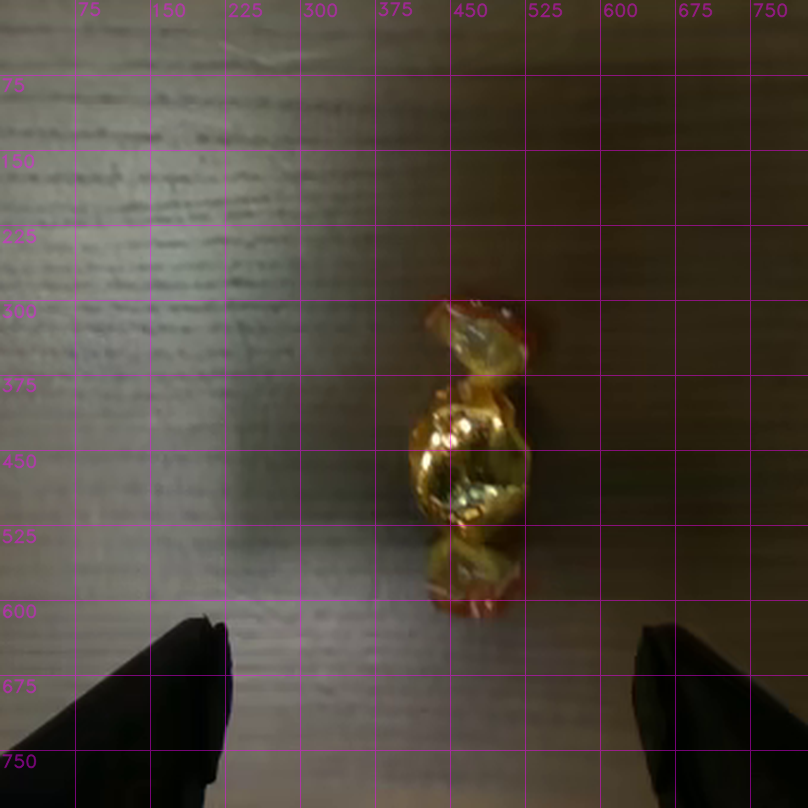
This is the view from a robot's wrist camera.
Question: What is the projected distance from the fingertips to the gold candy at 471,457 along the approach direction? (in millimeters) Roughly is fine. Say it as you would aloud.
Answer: Thirty-five millimetres.

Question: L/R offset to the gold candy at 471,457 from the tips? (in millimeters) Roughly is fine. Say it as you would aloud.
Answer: Right by four millimetres.

